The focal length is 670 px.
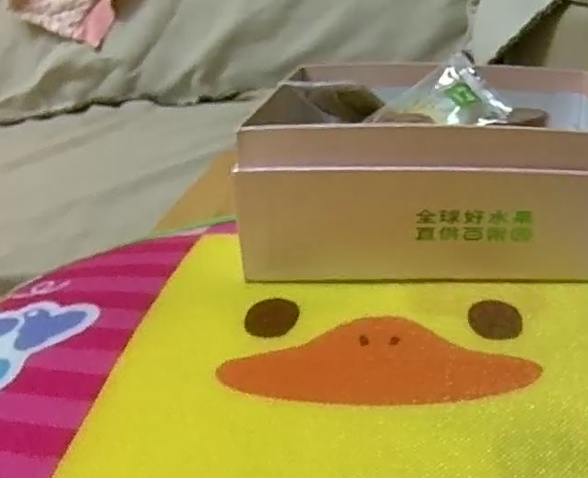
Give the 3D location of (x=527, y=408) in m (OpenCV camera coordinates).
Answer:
(0.073, 0.053, 0.197)

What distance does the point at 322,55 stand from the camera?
3.564 feet

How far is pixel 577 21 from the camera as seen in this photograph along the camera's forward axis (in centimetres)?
51.8

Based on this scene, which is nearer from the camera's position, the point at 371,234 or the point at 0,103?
the point at 371,234

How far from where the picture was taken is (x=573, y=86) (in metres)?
0.41

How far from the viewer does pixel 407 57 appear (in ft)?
3.49

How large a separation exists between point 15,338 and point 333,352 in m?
0.13

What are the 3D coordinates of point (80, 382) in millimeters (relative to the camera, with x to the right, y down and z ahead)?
(-77, 47, 225)

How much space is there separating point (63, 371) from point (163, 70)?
971mm

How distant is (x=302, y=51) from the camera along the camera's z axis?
108.9 centimetres

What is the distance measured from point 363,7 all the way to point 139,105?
0.39 meters

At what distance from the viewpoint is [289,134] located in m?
0.27

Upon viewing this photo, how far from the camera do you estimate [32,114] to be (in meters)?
1.17

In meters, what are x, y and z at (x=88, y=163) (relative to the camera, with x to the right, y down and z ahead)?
(-0.249, -0.095, 0.776)

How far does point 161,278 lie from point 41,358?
0.240ft

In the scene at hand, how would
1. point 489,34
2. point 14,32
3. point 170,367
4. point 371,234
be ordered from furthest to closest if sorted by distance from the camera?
1. point 14,32
2. point 489,34
3. point 371,234
4. point 170,367

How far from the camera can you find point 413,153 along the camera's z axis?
0.864 ft

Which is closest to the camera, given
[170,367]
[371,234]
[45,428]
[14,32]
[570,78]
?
[45,428]

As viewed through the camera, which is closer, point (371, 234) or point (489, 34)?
point (371, 234)

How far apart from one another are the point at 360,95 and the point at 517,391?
8.59 inches

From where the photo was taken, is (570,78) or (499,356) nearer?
(499,356)

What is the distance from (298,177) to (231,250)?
0.07 meters

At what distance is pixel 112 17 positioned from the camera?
1.11 metres
